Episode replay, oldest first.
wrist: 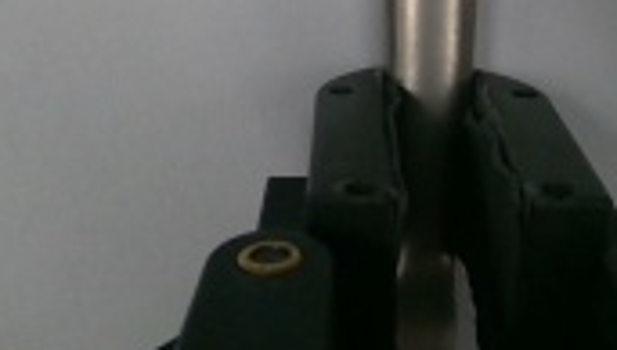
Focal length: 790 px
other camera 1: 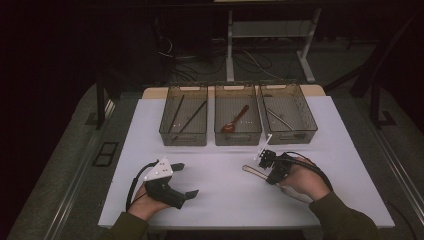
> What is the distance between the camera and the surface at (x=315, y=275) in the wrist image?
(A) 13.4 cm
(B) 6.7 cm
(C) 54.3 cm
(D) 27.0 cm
B
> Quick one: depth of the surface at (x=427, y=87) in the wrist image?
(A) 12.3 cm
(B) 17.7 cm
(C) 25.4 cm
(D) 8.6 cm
D
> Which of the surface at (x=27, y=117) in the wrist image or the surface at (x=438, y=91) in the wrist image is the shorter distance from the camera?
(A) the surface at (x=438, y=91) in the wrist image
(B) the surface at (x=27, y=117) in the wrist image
A
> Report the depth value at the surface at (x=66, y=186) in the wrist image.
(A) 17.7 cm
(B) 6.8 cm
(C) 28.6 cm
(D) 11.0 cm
D
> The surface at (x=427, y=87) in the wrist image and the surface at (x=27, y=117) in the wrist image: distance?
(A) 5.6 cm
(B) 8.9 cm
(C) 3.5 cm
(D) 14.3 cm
A
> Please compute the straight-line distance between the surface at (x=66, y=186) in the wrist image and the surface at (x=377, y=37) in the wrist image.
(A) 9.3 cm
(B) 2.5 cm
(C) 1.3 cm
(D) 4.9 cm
D
